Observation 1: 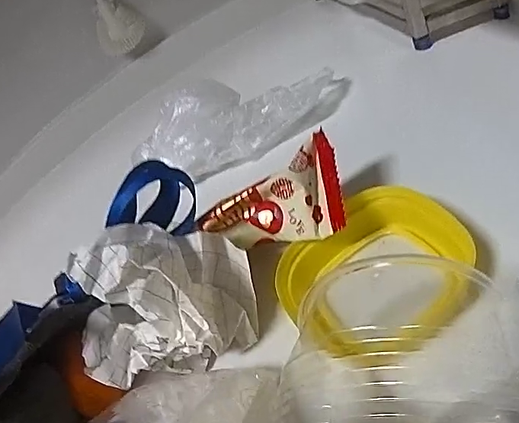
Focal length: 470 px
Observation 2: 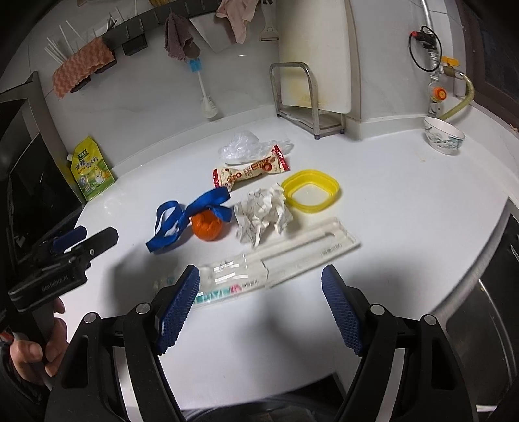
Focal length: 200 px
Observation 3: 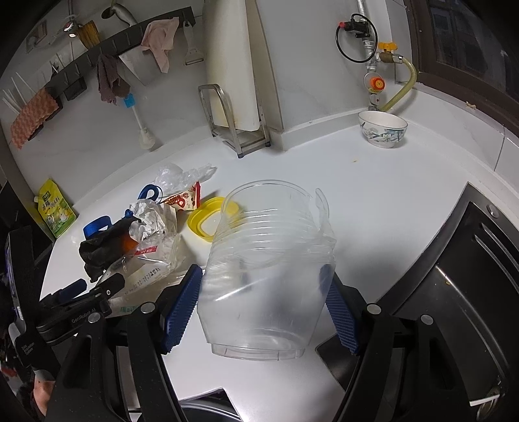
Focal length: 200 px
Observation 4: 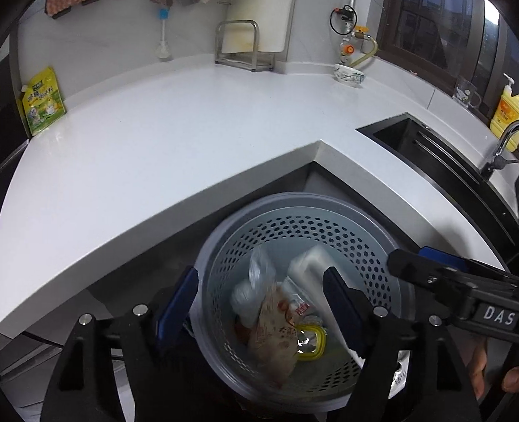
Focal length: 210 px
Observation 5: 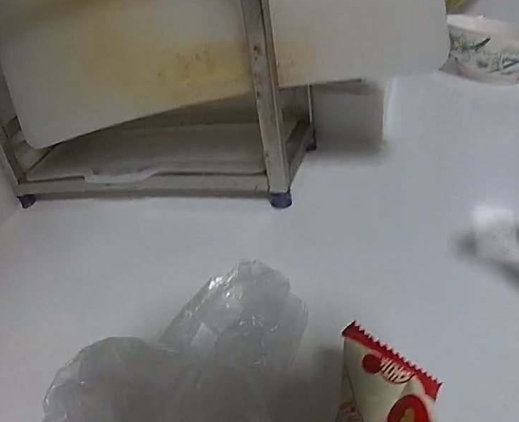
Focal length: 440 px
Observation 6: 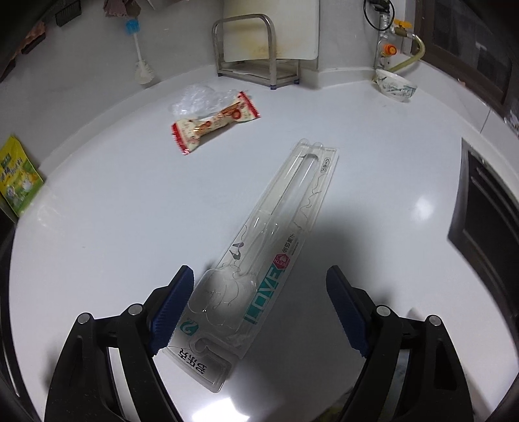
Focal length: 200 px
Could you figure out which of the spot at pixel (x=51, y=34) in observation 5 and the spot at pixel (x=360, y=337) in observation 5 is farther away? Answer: I think the spot at pixel (x=51, y=34) in observation 5.
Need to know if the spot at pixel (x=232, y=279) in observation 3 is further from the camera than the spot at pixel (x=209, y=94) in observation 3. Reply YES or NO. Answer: NO.
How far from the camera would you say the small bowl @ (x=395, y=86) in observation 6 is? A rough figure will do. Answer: Its depth is about 30cm.
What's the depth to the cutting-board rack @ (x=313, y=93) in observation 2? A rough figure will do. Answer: 32cm, roughly.
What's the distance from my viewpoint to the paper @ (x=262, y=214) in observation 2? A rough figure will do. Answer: I'd estimate 21cm.
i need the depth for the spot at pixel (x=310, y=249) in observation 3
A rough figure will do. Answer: Approximately 10cm.
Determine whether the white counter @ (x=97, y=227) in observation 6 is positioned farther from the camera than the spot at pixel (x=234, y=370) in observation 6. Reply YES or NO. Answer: YES.
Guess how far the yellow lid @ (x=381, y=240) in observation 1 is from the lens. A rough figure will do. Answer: Looks like 20cm.
